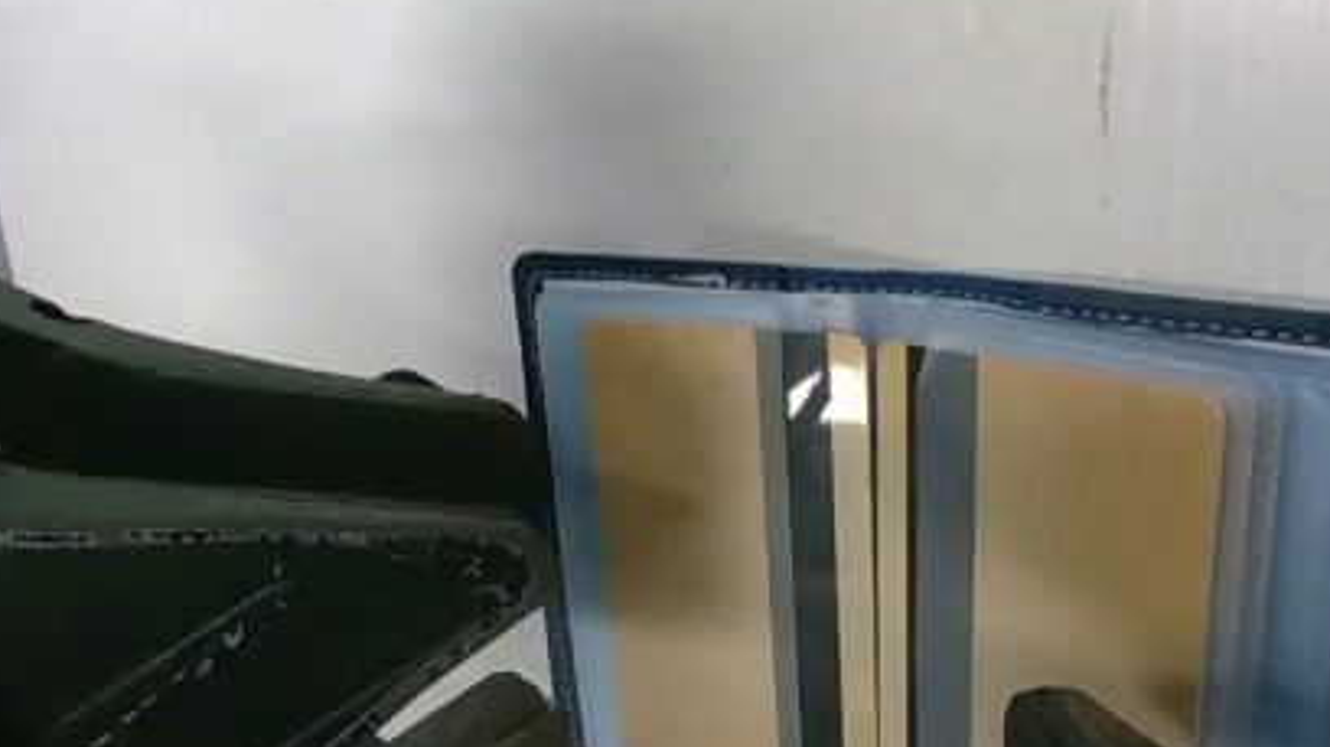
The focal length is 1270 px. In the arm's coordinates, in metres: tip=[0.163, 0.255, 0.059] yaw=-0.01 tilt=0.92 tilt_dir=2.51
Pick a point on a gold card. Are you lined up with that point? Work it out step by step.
Gold card: at (1093, 464)
Going straight down, the gripper lands at: (1002, 616)
Error right in the picture ~ 0.013 m
Error up in the picture ~ 0.025 m
Picture right, in the arm's axes = (cos(yaw), sin(yaw)) = (cos(-0.01), sin(-0.01)) = (1.000, -0.010)
Picture up, in the arm's axes = (-sin(yaw), cos(yaw)) = (0.010, 1.000)
Move = error right * picture right + error up * picture up = 0.013 * (1.000, -0.010) + 0.025 * (0.010, 1.000) = (0.013, 0.025) m
New position = tip + move = (0.163, 0.255) + (0.013, 0.025) = (0.176, 0.280) m
Distance to move = sqrt(0.013**2 + 0.025**2) = 0.028 m
Lined up (within 0.02 m)? 0.028 >= 0.02, so no
